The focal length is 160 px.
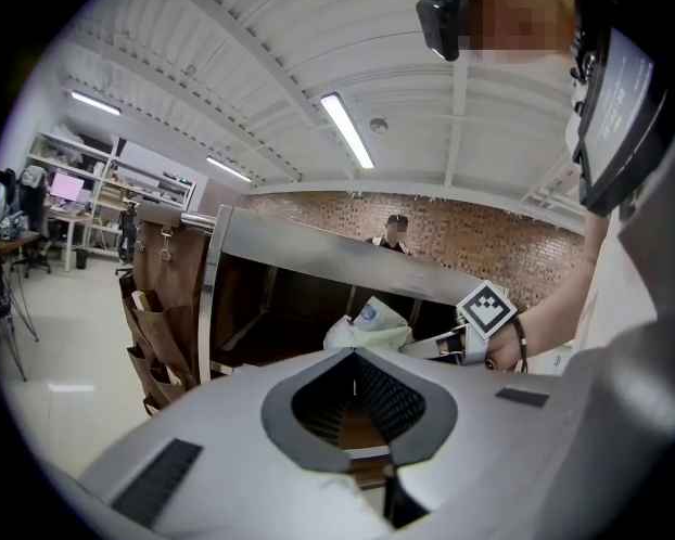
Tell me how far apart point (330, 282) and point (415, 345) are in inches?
18.14

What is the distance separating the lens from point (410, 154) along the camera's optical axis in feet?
5.480

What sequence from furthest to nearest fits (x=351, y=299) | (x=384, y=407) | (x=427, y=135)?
(x=427, y=135) → (x=351, y=299) → (x=384, y=407)

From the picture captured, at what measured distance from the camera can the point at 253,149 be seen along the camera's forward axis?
6.324ft

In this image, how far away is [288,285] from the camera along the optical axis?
64.5 cm

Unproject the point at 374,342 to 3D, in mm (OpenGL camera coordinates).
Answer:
(58, -112, -239)

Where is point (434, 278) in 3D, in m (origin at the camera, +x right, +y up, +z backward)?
(0.218, -0.018, -0.336)

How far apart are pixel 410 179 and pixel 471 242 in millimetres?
1250

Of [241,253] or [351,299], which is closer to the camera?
[241,253]

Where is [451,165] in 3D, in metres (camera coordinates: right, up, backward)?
(1.372, 1.268, -1.534)

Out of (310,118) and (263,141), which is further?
(263,141)

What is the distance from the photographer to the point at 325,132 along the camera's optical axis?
160.0cm

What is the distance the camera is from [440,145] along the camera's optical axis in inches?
54.39

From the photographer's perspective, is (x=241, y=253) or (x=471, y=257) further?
(x=471, y=257)

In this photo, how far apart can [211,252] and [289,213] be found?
267.6cm

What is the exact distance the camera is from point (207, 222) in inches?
9.58

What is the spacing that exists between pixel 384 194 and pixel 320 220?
1.045 metres

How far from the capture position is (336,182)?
2467 millimetres

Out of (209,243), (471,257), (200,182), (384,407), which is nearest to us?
(384,407)

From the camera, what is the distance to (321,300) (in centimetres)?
66.2

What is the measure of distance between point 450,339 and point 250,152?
3104 millimetres

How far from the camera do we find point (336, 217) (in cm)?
240.9

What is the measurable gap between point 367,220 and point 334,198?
65.7 centimetres
